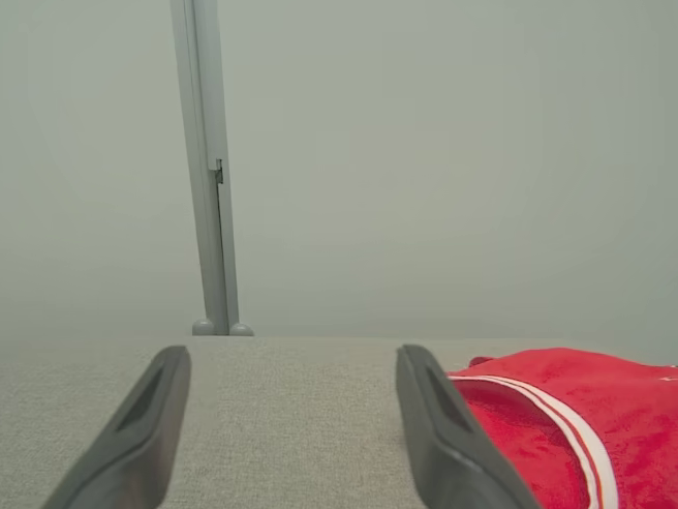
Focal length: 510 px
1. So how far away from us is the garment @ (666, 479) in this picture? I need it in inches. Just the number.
10.1
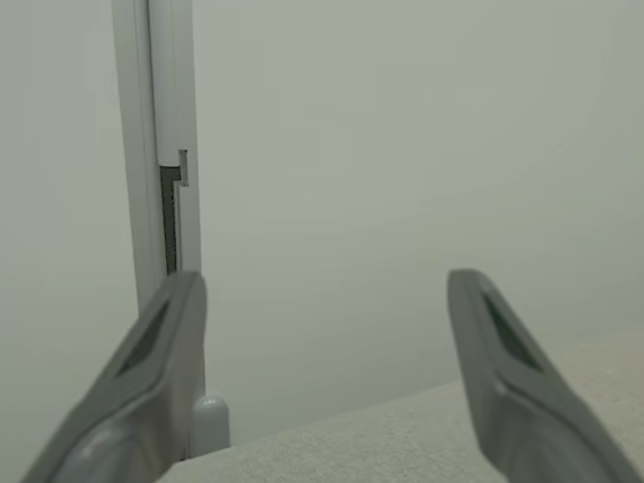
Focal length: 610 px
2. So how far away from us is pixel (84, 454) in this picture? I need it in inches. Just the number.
2.7
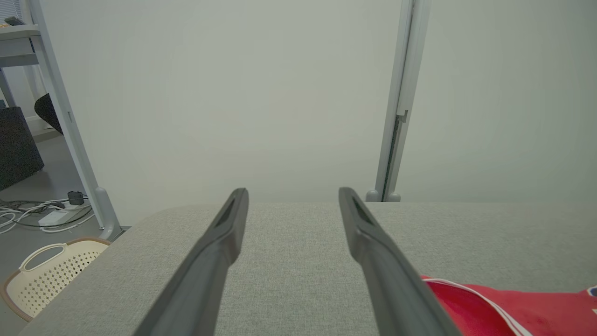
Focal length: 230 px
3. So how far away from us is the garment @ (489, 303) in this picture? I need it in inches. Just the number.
7.6
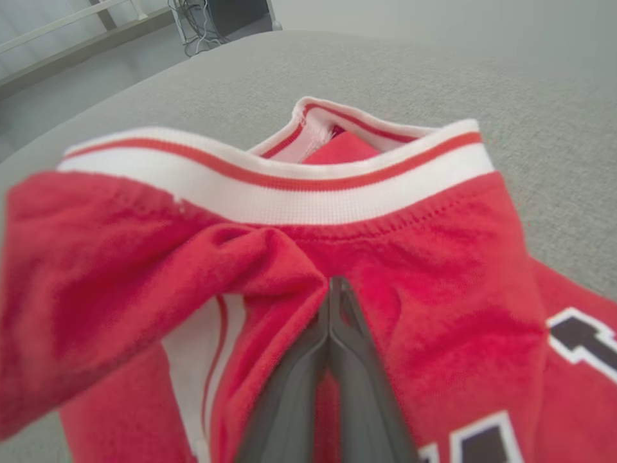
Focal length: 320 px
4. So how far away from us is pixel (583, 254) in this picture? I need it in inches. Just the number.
4.5
